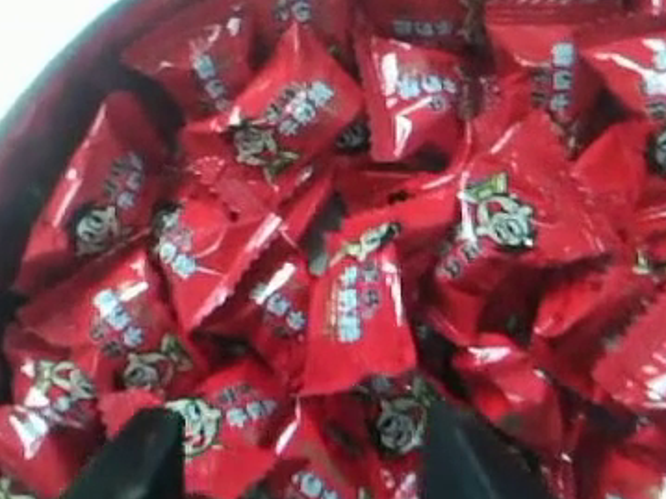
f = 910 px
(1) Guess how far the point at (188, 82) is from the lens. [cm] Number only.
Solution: 19.4
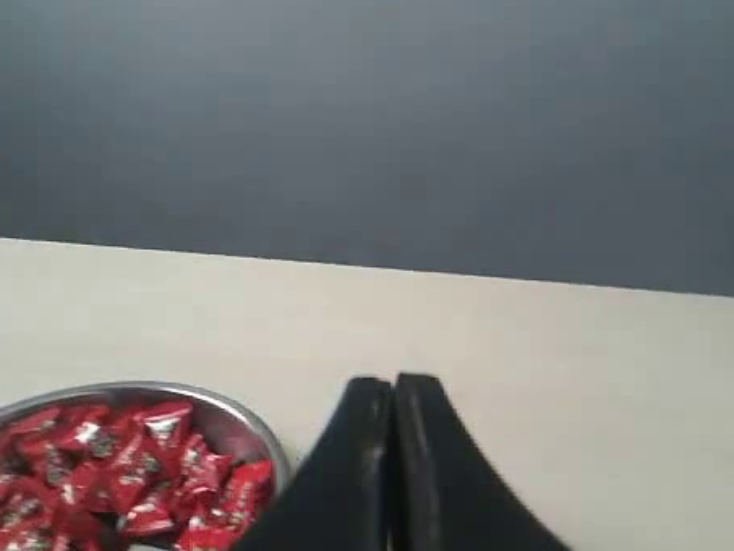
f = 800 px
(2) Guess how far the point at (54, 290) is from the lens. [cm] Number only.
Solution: 71.6
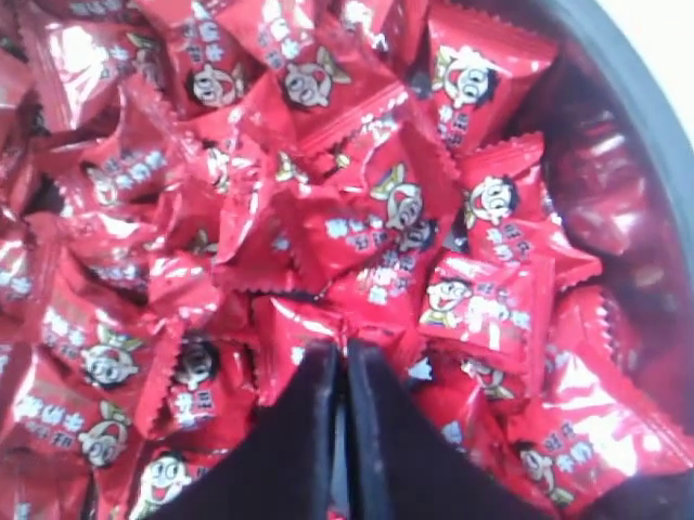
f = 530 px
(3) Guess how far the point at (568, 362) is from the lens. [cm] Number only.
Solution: 12.3
